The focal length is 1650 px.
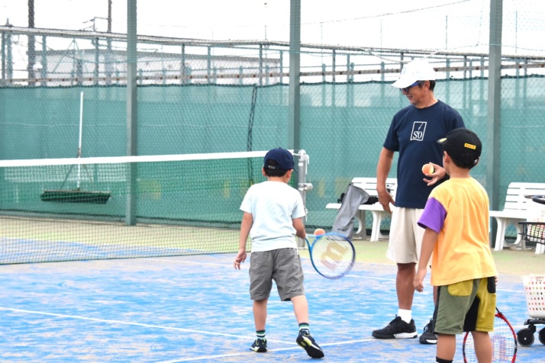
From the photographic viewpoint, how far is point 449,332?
7857 mm

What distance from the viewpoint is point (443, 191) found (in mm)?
8034

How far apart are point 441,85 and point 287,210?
467 inches

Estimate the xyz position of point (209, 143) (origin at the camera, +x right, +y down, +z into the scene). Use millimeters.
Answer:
(-953, -572, 24926)

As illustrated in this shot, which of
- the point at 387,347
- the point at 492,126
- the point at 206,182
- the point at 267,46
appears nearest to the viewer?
the point at 387,347

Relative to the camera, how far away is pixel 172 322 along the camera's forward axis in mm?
11499

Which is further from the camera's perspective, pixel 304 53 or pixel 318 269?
pixel 304 53

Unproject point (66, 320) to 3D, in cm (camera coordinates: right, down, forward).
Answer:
(-145, 98, 1164)

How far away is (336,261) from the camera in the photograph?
11.2 m

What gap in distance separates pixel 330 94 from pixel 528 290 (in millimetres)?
12826

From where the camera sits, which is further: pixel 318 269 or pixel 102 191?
pixel 102 191

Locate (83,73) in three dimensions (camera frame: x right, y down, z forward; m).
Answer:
(-3.33, -1.91, 29.06)

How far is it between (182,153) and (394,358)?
1593cm

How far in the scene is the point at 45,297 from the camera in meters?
13.5

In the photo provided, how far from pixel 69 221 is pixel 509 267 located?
36.2 feet

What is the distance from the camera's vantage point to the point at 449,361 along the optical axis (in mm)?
7863

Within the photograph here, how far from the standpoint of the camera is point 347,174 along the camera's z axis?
22.8 metres

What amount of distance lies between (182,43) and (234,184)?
5059mm

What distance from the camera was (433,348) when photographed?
10200 mm

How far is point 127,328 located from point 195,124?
14.1 meters

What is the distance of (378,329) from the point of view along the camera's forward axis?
1077 cm

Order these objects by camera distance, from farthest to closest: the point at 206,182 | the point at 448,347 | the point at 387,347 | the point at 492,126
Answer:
the point at 206,182
the point at 492,126
the point at 387,347
the point at 448,347

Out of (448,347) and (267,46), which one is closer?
(448,347)
